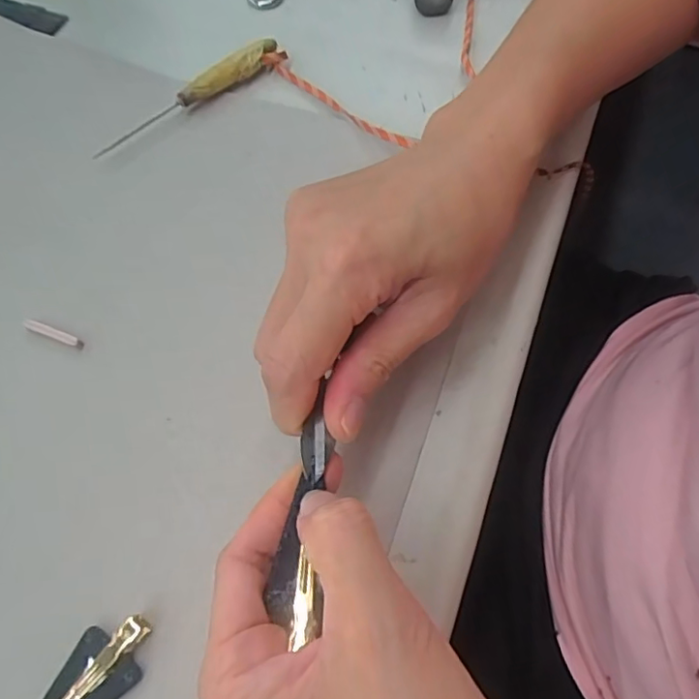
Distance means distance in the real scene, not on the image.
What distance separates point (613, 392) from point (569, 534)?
91 millimetres

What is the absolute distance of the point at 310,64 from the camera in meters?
0.335

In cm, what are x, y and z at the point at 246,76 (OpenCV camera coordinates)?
(-5.9, -15.7, 33.2)

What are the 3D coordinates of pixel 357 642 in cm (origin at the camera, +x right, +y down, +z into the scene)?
(0.2, 7.5, 14.8)

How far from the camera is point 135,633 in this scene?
0.697 feet

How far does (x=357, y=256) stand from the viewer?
0.189 metres

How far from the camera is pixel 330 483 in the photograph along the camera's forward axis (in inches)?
7.99

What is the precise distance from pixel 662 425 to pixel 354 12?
1.016ft

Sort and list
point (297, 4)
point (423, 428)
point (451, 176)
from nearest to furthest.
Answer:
1. point (451, 176)
2. point (423, 428)
3. point (297, 4)

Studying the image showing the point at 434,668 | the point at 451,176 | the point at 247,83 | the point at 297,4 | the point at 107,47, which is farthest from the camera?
the point at 107,47

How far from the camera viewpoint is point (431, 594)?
22.0cm

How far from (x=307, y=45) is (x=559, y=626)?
37.7 cm

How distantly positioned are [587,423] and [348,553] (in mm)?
240

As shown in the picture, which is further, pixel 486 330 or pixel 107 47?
pixel 107 47

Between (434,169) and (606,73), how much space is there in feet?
0.423

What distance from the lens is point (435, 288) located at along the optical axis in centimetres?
21.0

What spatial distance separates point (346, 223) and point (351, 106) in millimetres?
159

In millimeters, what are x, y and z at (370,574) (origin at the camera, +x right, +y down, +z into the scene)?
(6, 61, 155)

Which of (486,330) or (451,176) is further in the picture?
(486,330)

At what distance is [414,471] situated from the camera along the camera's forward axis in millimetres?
242

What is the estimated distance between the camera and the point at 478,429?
25.3cm

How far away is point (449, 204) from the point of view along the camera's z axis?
0.207 m

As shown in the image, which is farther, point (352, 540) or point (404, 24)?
point (404, 24)
